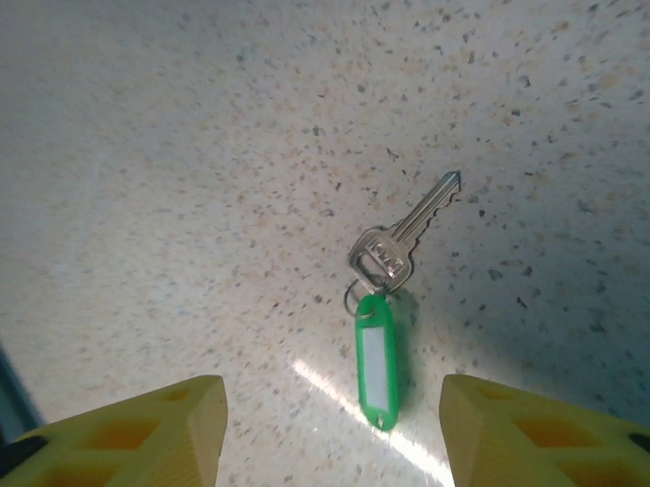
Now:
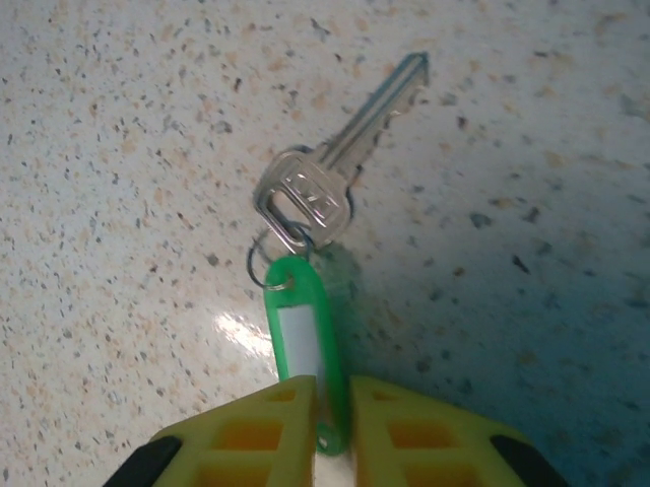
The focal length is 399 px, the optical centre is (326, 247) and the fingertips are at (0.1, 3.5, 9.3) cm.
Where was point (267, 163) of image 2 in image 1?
[357, 236]
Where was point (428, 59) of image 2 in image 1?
[460, 175]
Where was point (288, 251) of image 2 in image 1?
[369, 293]
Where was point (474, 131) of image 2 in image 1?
[490, 218]
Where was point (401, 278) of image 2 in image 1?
[445, 311]
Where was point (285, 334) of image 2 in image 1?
[366, 347]
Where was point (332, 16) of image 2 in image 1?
[400, 147]
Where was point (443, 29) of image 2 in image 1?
[469, 157]
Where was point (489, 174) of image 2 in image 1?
[499, 245]
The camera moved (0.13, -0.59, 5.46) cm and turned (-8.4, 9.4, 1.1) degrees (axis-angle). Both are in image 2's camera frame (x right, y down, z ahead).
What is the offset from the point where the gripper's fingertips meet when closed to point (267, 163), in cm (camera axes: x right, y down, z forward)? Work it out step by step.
Match in image 1: (357, 236)
Lens distortion: small, but the parallax is too slight for a reliable depth
Estimated depth ~ 10.3 cm
Right of the camera = (x - centre x) * depth / focal length = (267 - 326) * 10.3 / 399 = -1.5 cm
Down from the camera = (y - centre y) * depth / focal length = (163 - 247) * 10.3 / 399 = -2.2 cm
From the fingertips = (right, down, depth) - fingertips = (-1.5, -2.2, 10.3) - (0.1, 3.5, 9.3) = (-1.6, -5.7, 1.0) cm
Would closing now pinch that exact spot? no
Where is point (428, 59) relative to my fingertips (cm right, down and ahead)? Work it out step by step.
Match in image 1: (460, 175)
Lens distortion: small
Without the rotation = (460, 175) rotated by (8.4, -9.4, -1.1) degrees = (392, 115)
Parallax in y = 115 - 59 = 56 px
Pixels from centre = 115 - 247 = -132 px
Depth = (focal length * move down - pixels from centre * move ahead) / parallax = (399 * (-0.59) - (-132) * 5.46) / 56 = (-235.41 - (-720.72)) / 56 = 485.31 / 56 = 8.7 cm
Right of the camera = (x - centre x) * depth / focal length = (428 - 326) * 8.7 / 399 = 2.2 cm
Down from the camera = (y - centre y) * depth / focal length = (59 - 247) * 8.7 / 399 = -4.1 cm
From the fingertips = (right, down, depth) - fingertips = (2.2, -4.1, 8.7) - (0.1, 3.5, 9.3) = (2.1, -7.6, -0.6) cm
Would closing now pinch that exact spot? no
